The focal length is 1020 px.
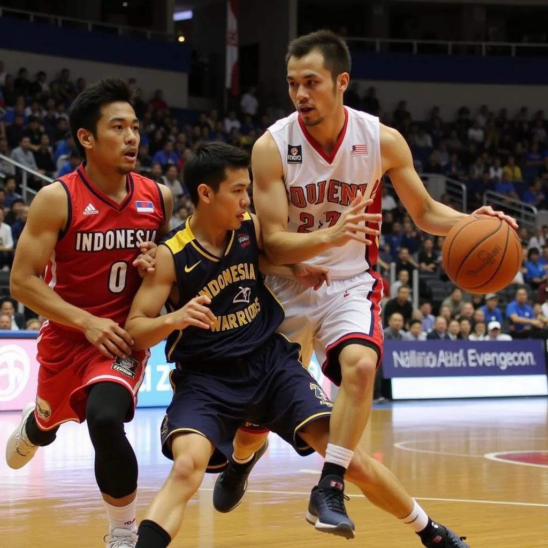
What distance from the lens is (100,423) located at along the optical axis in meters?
4.36

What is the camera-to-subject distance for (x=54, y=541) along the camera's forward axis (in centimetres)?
519

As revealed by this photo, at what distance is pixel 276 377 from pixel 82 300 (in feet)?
3.33

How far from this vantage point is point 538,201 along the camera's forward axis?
963 inches

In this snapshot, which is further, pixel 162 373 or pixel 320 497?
pixel 162 373

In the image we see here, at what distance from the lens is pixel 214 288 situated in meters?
4.71

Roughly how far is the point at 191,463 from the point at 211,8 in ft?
82.6

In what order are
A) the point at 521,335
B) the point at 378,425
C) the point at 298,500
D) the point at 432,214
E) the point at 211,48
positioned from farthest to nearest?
the point at 211,48 → the point at 521,335 → the point at 378,425 → the point at 298,500 → the point at 432,214

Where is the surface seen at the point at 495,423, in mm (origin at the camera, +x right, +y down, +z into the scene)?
(2579, 1737, 11852)

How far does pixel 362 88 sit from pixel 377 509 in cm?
2171

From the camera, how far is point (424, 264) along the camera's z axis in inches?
707

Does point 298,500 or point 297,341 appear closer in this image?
point 297,341

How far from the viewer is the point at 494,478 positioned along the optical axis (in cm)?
754

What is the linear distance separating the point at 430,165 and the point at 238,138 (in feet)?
16.8

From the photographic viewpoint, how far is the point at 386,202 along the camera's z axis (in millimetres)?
20547

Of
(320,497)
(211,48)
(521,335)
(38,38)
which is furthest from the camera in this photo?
(211,48)

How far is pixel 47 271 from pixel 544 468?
479 cm

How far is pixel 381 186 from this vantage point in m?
5.38

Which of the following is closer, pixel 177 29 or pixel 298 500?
pixel 298 500

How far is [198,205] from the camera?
15.7ft

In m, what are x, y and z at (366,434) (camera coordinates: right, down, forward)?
(0.95, 1.64, 10.40)

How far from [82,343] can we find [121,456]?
705mm

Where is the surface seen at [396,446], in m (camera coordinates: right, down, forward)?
(1.14, 1.61, 9.50)
